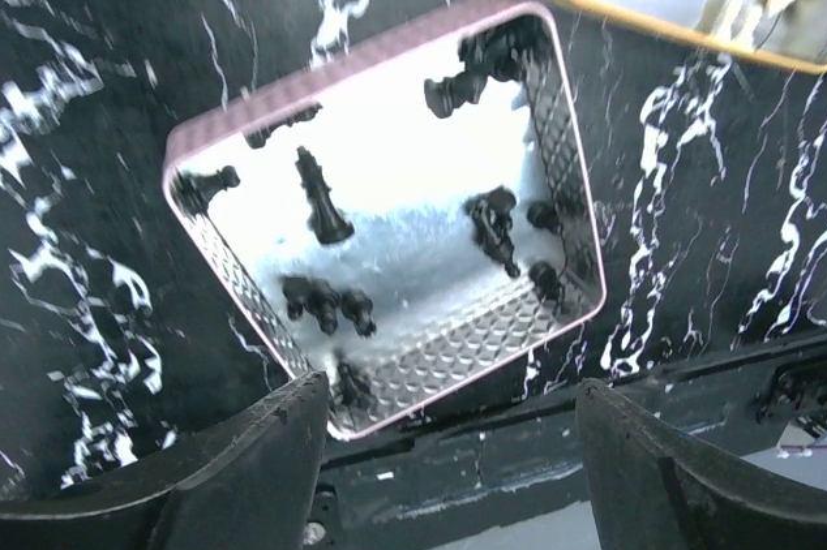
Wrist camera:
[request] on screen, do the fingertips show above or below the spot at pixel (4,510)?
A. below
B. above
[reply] B. above
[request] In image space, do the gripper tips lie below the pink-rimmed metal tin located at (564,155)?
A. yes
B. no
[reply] A. yes
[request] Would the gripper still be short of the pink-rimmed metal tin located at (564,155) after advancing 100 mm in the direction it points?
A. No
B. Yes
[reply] B. Yes
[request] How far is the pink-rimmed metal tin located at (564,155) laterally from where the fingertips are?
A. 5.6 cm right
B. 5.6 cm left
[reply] A. 5.6 cm right
